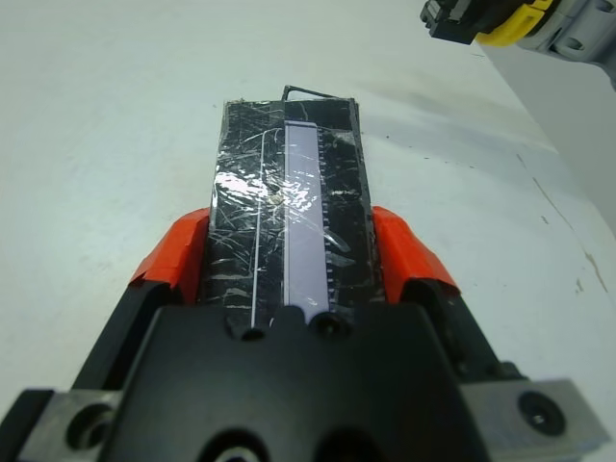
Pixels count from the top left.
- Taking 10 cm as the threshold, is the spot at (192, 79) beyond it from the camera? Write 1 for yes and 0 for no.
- 1
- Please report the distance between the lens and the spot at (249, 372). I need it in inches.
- About 1.9 in
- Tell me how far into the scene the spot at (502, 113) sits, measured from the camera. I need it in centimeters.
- About 29.4 cm
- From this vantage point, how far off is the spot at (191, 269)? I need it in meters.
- About 0.093 m
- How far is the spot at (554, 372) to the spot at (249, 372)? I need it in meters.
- About 0.147 m
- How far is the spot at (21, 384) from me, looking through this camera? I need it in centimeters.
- About 8.5 cm
